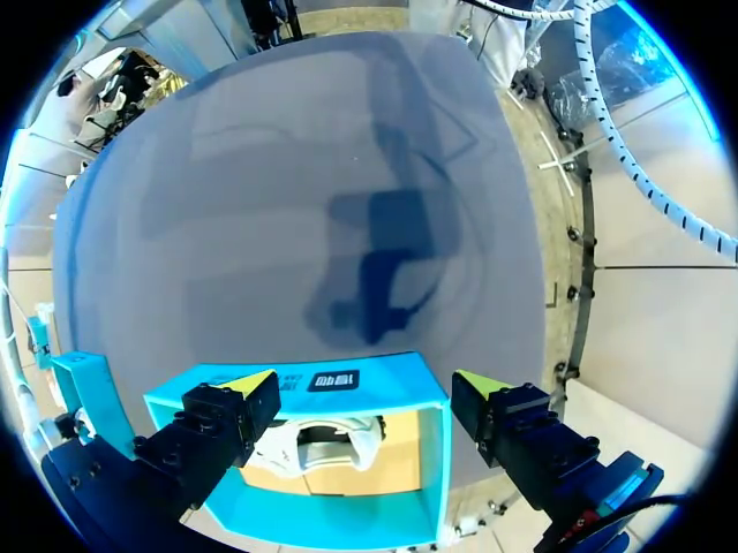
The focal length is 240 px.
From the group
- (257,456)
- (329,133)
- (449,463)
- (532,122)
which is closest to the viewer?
(449,463)

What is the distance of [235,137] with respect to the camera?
1.057ft

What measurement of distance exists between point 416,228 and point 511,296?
0.181m

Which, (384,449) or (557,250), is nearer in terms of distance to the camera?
(384,449)

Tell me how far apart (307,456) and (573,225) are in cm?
173.2

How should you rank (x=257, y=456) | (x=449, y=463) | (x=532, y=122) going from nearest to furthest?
(x=449, y=463) → (x=257, y=456) → (x=532, y=122)

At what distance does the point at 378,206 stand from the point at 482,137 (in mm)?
225

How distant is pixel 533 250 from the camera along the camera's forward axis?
1.074 ft

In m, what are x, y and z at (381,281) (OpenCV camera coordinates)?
(0.019, -0.001, 0.328)

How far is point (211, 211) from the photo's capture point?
325mm

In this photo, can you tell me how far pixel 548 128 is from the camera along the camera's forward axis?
3.554 ft

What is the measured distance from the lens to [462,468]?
334 millimetres

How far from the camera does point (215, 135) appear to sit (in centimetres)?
32.2

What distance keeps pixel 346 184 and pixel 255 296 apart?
207mm

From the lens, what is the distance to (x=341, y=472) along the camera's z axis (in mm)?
329

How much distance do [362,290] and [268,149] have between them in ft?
0.885

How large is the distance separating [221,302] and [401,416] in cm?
32.5

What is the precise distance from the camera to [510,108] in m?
1.078

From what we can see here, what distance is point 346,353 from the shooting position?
1.081ft

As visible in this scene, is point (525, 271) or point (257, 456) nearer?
point (257, 456)

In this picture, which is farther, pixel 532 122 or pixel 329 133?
pixel 532 122

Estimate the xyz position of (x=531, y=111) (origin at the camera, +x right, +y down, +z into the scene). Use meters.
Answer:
(1.132, -1.183, 1.079)

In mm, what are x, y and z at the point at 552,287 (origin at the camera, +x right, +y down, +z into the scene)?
(1074, 31, 1113)
